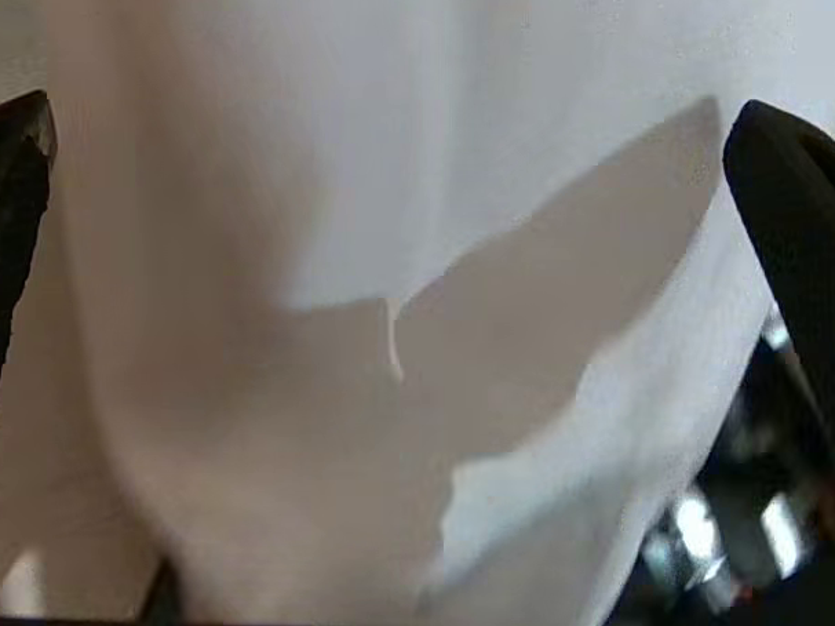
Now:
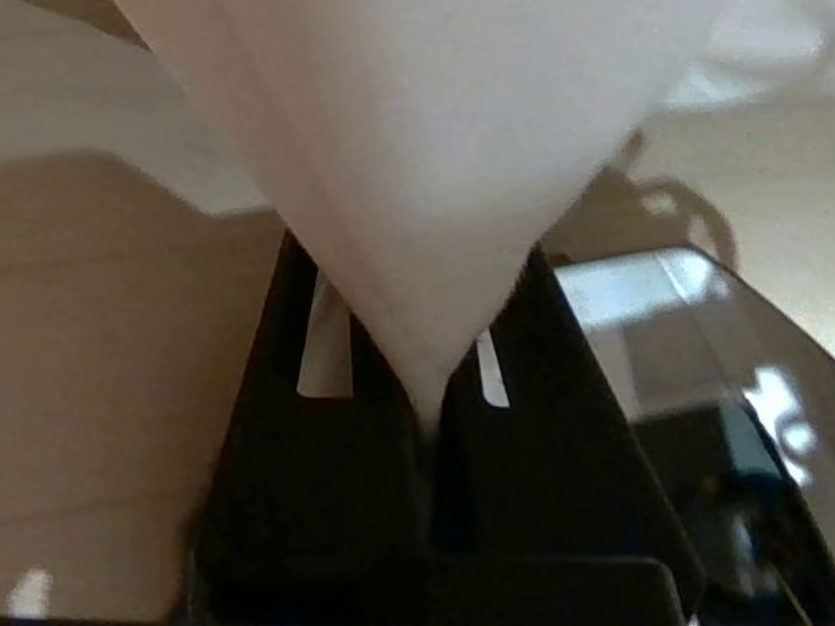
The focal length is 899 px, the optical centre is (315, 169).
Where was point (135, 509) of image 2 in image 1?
[114, 476]
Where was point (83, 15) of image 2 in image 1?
out of view
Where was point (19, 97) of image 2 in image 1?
out of view
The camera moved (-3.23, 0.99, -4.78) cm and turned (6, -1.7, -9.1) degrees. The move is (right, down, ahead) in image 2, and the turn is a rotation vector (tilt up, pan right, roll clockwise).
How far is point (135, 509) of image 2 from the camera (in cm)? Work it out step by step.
In image 1: (114, 476)
Lens distortion: small
Corrected for the turn = (114, 476) rotated by (-6, 1.7, 9.1) degrees = (79, 547)
Parallax in x = 79 − 135 = -56 px
Pixels from centre = 79 − 315 = -236 px
Depth = (focal length × move right − pixels from centre × move ahead) / parallax = (899 × (-3.23) − (-236) × (-4.78)) / (-56) = (-2903.77 − 1128.08) / (-56) = -4031.85 / (-56) = 72.0 cm
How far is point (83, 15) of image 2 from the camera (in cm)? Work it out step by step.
In image 1: out of view, so can't triangulate
Depth by eye ≈ 76.1 cm
